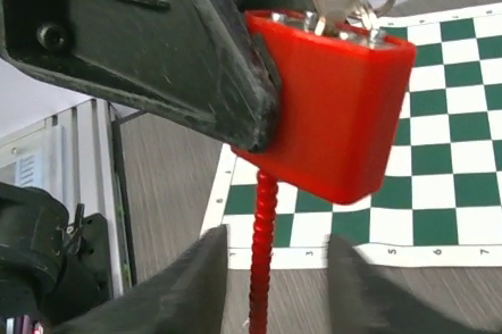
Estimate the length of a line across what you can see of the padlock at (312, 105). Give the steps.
Actual size: about 3.0 cm
Opposite edges: (293, 184), (330, 34)
Size in the image = sqrt((330 - 293)^2 + (184 - 34)^2) = 154 px
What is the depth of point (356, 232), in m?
0.440
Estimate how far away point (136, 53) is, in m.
0.109
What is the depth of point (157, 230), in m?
0.510
